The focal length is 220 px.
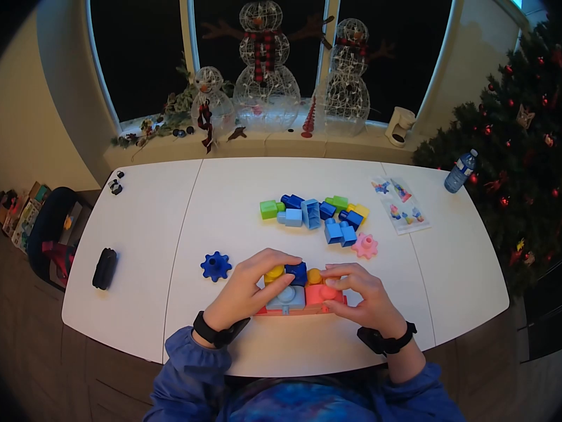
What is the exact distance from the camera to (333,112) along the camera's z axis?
1221mm

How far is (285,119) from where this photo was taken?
1.283 meters

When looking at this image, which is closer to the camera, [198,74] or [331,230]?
[331,230]

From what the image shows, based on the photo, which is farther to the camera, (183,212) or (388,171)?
(388,171)

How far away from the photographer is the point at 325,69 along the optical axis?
112.6 cm

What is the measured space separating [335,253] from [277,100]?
1061 millimetres

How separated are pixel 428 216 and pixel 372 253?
0.253m

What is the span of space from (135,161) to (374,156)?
1.648 meters

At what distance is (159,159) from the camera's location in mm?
1216

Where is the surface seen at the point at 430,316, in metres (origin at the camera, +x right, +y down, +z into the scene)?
(0.348, 0.248, 0.373)

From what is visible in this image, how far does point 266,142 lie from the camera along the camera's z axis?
4.364ft

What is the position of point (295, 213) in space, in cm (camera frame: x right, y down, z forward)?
(3.2, 0.7, 49.6)

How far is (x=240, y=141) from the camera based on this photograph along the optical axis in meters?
1.314

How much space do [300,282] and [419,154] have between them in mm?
1174

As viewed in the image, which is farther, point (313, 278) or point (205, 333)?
point (313, 278)

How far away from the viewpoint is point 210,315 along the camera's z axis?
0.911 feet

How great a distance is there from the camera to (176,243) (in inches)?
18.86

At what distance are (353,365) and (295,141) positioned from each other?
4.136 feet

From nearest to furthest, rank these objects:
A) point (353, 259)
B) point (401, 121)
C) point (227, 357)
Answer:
1. point (227, 357)
2. point (353, 259)
3. point (401, 121)

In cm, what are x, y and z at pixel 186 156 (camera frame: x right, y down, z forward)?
(-58.7, -33.8, 122.4)

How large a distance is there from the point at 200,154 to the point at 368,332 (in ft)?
4.123

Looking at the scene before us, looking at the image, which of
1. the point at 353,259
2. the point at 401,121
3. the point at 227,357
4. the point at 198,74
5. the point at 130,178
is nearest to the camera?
the point at 227,357

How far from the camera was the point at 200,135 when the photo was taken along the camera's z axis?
1295mm
